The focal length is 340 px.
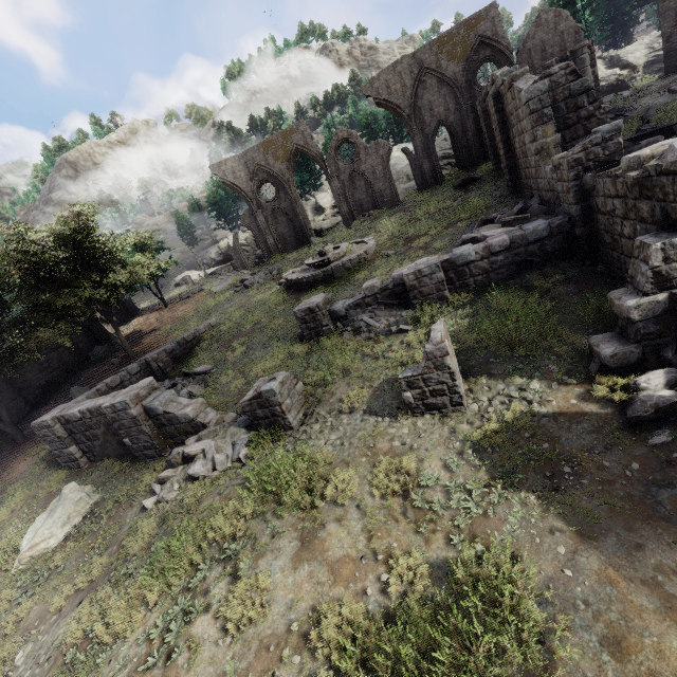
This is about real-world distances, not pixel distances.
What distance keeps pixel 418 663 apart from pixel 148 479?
30.1ft

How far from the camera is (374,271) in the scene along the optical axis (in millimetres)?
17938

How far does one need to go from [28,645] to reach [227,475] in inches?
202

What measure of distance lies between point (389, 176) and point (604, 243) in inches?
925

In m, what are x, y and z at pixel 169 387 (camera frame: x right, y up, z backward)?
(-7.62, -2.22, -15.30)

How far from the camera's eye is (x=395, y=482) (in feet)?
22.8

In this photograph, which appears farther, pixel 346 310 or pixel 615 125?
pixel 346 310

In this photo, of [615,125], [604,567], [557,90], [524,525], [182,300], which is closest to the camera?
[604,567]

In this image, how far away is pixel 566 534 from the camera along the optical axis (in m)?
5.19

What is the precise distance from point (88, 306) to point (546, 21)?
36283 mm

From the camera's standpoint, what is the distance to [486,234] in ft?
41.6

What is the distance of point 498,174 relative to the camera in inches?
866

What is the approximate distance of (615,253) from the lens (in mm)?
8875

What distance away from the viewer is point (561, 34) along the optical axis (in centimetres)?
2325

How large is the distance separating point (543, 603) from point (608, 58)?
50.1 meters

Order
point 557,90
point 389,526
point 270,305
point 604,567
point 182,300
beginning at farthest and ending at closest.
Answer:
point 182,300
point 270,305
point 557,90
point 389,526
point 604,567

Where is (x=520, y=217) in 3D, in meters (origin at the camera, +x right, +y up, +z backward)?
(6.69, 4.44, -12.41)

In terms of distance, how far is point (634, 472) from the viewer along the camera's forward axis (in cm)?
554

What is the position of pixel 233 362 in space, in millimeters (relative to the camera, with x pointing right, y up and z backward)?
(-4968, -1123, -15977)

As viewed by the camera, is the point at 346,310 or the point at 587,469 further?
the point at 346,310

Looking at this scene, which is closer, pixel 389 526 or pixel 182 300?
pixel 389 526

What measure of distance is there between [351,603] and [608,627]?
3.35 m

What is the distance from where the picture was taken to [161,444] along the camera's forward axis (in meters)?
11.6
